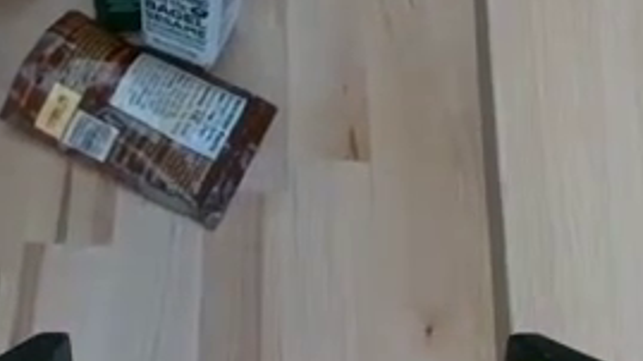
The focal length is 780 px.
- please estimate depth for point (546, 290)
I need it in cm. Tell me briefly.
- From where the picture was taken, point (546, 290) is about 23.5 cm away.
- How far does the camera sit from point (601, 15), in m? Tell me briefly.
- Point (601, 15) appears at a camera distance of 0.286 m.
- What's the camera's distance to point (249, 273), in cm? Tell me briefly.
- The distance from the camera to point (249, 273) is 37.4 cm.
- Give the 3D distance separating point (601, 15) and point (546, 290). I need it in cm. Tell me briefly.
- The 3D distance between point (601, 15) and point (546, 290) comes to 10.7 cm.
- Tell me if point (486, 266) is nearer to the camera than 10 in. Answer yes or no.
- no
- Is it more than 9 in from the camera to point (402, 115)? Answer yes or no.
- yes
